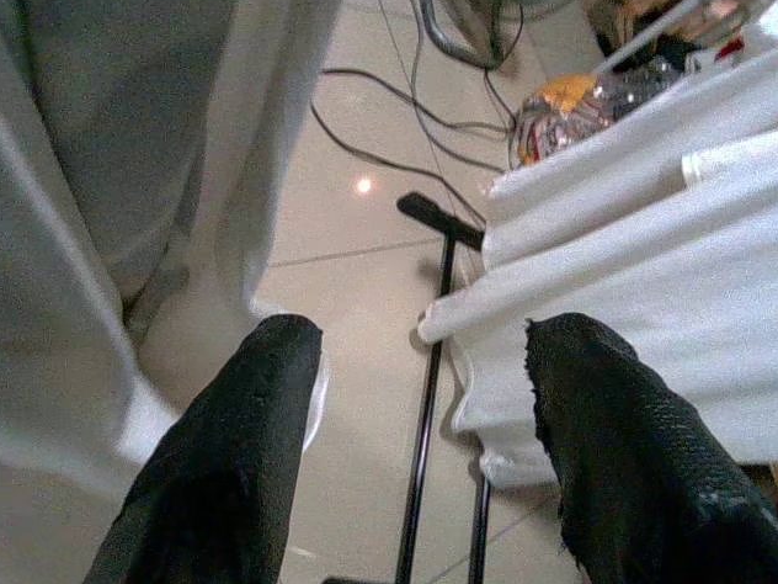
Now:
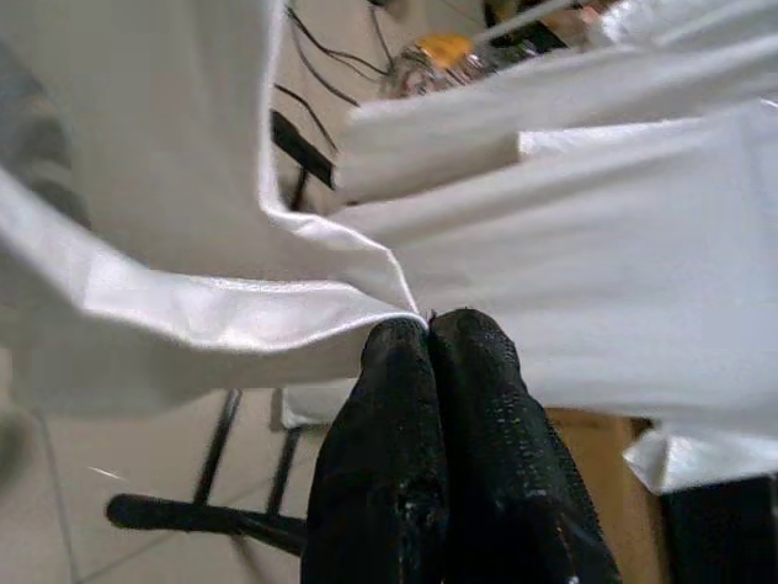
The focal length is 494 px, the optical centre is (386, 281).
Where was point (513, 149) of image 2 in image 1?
[678, 174]
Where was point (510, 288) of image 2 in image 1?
[705, 324]
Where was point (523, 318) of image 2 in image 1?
[731, 355]
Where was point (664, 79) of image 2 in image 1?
out of view
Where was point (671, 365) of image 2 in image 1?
out of view
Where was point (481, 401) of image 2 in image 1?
on the gripper
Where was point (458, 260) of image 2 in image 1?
[635, 302]
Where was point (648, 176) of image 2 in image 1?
out of view
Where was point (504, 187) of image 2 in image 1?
[674, 217]
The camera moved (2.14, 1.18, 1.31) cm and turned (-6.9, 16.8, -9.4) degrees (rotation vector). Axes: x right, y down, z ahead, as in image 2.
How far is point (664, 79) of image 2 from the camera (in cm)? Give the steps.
Same point in image 1: out of view, so can't triangulate
Estimated depth ≈ 52.0 cm
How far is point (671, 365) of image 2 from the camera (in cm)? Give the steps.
Same point in image 1: out of view, so can't triangulate
Estimated depth ≈ 52.9 cm
